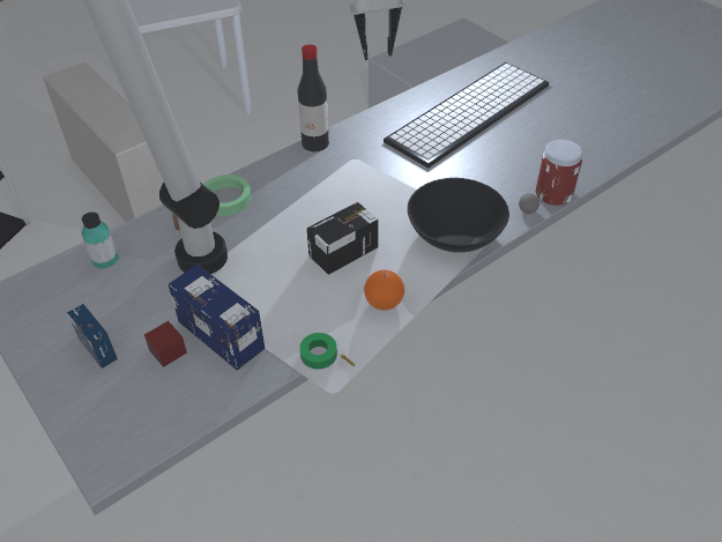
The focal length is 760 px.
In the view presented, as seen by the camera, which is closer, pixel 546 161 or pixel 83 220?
pixel 83 220

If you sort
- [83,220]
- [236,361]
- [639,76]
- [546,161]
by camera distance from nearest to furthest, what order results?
[236,361], [83,220], [546,161], [639,76]

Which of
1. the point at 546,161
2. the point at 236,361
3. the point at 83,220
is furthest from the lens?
the point at 546,161

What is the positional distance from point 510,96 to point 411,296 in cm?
65.7

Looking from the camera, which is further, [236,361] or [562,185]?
[562,185]

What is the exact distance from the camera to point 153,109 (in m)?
1.120

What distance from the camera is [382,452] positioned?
1996 mm

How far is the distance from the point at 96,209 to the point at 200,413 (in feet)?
5.555

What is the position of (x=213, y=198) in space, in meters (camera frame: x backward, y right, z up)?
(-1.291, -0.253, 0.124)

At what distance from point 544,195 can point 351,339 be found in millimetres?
513

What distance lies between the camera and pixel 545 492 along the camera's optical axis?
191.2cm

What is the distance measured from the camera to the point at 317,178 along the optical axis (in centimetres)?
157.7

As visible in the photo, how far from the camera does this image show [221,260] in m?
1.383

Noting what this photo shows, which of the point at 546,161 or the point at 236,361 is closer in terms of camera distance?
the point at 236,361

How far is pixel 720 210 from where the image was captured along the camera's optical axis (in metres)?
2.637

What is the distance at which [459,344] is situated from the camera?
2.240 metres

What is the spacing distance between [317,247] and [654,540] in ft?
3.751

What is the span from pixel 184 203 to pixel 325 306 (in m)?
0.299

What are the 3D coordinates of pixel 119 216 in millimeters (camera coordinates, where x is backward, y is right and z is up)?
(-2643, -844, 190)

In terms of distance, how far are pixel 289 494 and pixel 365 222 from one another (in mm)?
870

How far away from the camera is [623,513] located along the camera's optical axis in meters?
1.872

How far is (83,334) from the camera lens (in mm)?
1209

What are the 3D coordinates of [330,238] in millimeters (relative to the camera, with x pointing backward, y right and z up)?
(-1345, -53, 57)
